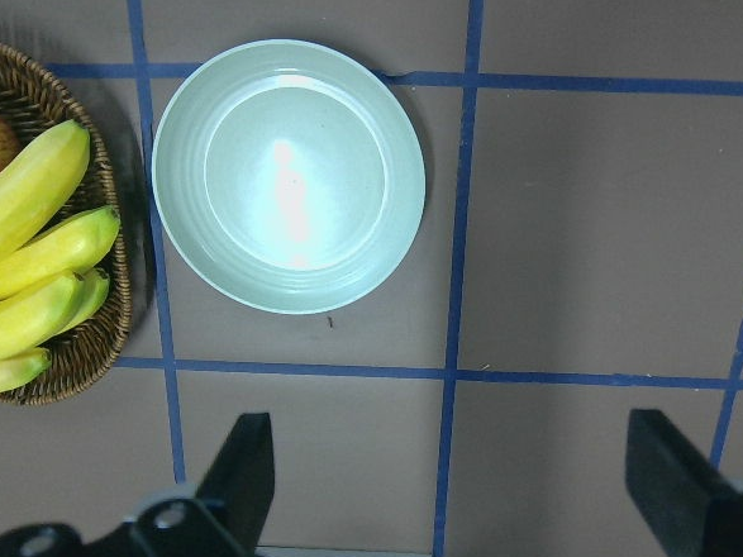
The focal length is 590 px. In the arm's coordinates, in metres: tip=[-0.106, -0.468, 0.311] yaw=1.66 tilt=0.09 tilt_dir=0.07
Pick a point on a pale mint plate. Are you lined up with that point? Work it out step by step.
Pale mint plate: at (287, 166)
Where the gripper would land: (430, 211)
Error right in the picture ≈ -0.106 m
Error up in the picture ≈ 0.038 m
Picture right, in the arm's axes = (cos(yaw), sin(yaw)) = (cos(1.66), sin(1.66)) = (-0.089, 0.996)
Picture up, in the arm's axes = (-sin(yaw), cos(yaw)) = (-0.996, -0.089)
Move = error right · picture right + error up · picture up = -0.106 · (-0.089, 0.996) + 0.038 · (-0.996, -0.089) = (-0.028, -0.109) m
Target = tip + move = (-0.106, -0.468) + (-0.028, -0.109) = (-0.134, -0.577) m
Distance to move = √((-0.028)² + (-0.109)²) = 0.113 m
Lined up (within 0.02 m)? 0.113 ≥ 0.02, so no
